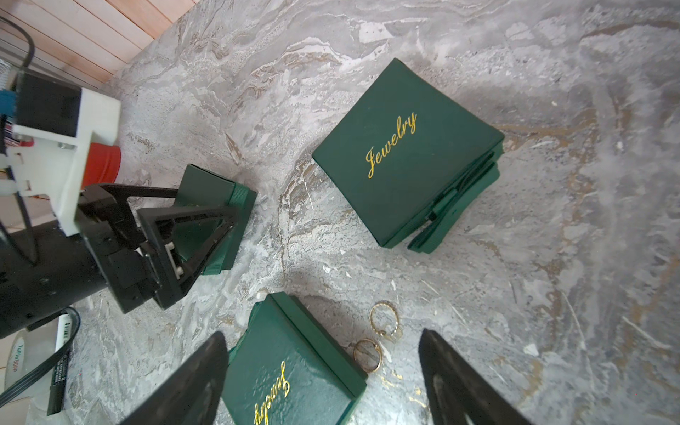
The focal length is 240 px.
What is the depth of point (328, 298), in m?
0.194
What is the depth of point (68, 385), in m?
0.378
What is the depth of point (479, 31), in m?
0.175
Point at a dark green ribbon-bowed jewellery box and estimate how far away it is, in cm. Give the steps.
Location: (409, 154)
Endpoints: (349, 111), (464, 209)
Apparent span = √((464 − 349)² + (209 − 111)²) = 151 px
True span ≈ 9.8 cm
Distance from the camera = focal length × true span / apparent span = 240 × 9.8 / 151 = 15.6 cm
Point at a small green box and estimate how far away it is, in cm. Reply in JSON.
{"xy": [206, 189], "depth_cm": 23.9}
